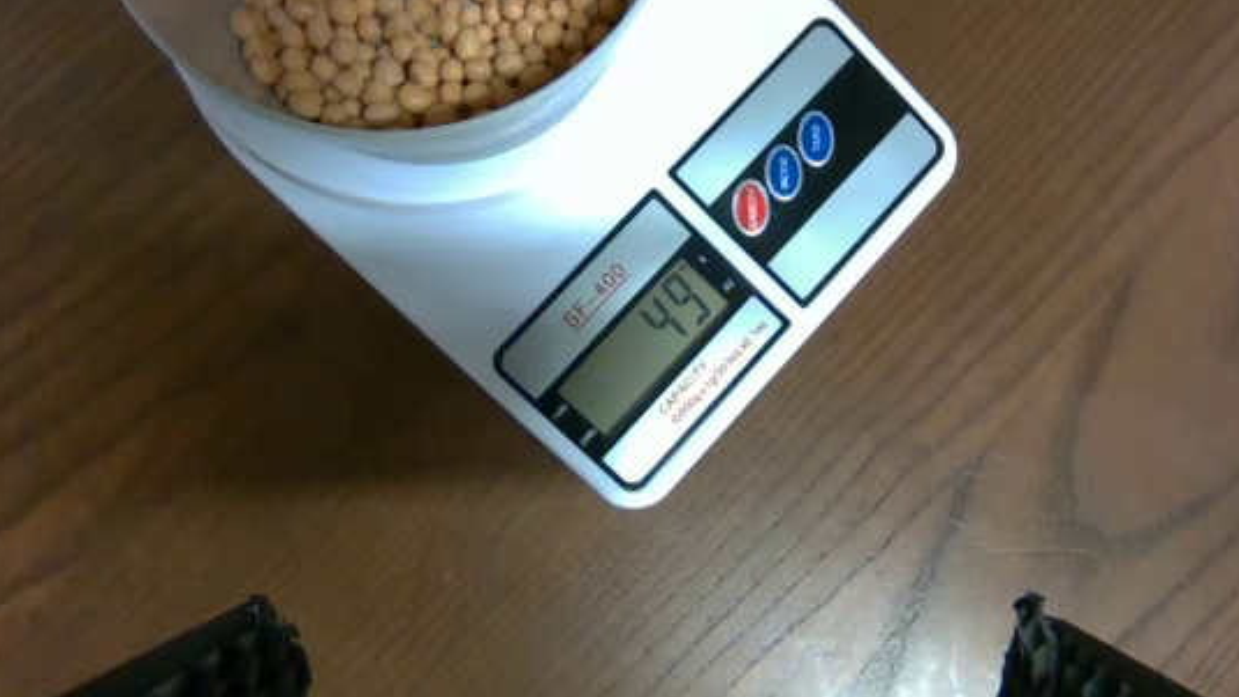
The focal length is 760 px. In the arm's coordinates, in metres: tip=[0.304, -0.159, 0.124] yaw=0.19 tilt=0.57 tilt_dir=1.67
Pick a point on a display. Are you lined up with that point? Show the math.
Display: pixel (665, 323)
Spot straight below the gripper: (631, 555)
Error right in the image ≈ 0.008 m
Error up in the image ≈ 0.067 m
Image right, in the arm's axes = (cos(yaw), sin(yaw)) = (cos(0.19), sin(0.19)) = (0.982, 0.189)
Image up, in the arm's axes = (-sin(yaw), cos(yaw)) = (-0.189, 0.982)
Move = error right * image right + error up * image up = 0.008 * (0.982, 0.189) + 0.067 * (-0.189, 0.982) = (-0.005, 0.067) m
Goal = tip + move = (0.304, -0.159) + (-0.005, 0.067) = (0.299, -0.092) m
Length of the move = sqrt((-0.005)^2 + 0.067^2) = 0.067 m
Lined up (within 0.02 m)? 0.067 >= 0.02, so no
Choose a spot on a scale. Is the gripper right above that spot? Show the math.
Scale: pixel (619, 260)
Spot straight below the gripper: (631, 555)
Error right in the image ≈ -0.005 m
Error up in the image ≈ 0.084 m
Image right, in the arm's axes = (cos(yaw), sin(yaw)) = (cos(0.19), sin(0.19)) = (0.982, 0.189)
Image up, in the arm's axes = (-sin(yaw), cos(yaw)) = (-0.189, 0.982)
Move = error right * image right + error up * image up = -0.005 * (0.982, 0.189) + 0.084 * (-0.189, 0.982) = (-0.021, 0.082) m
Goal = tip + move = (0.304, -0.159) + (-0.021, 0.082) = (0.283, -0.077) m
Length of the move = sqrt((-0.021)^2 + 0.082^2) = 0.085 m
Lined up (within 0.02 m)? 0.085 >= 0.02, so no
